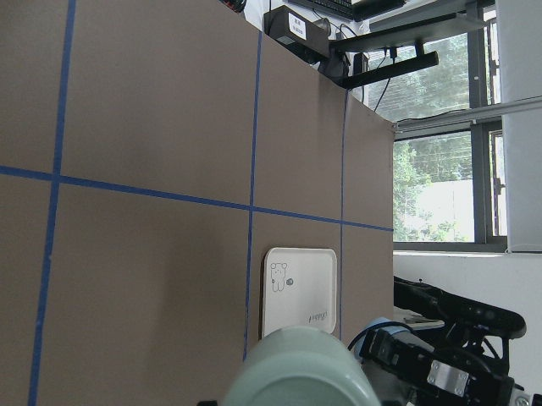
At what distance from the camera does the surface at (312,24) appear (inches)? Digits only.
44

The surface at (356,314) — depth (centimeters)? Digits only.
119

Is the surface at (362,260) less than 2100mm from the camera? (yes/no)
yes

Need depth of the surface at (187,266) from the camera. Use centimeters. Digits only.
69

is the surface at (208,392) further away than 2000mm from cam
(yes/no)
no

